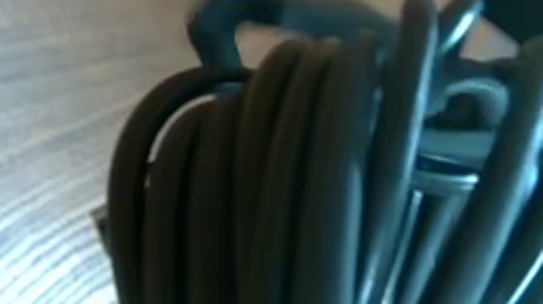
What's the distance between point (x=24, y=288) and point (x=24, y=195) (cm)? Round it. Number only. 5
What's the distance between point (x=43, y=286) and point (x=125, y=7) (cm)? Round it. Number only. 17
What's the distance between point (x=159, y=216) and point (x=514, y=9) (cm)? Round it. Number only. 16
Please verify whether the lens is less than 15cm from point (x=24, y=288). no
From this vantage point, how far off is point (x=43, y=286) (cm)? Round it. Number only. 36
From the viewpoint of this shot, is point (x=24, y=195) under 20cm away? no
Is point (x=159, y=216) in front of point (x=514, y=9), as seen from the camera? yes
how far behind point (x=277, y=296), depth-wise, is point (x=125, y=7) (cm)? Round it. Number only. 35
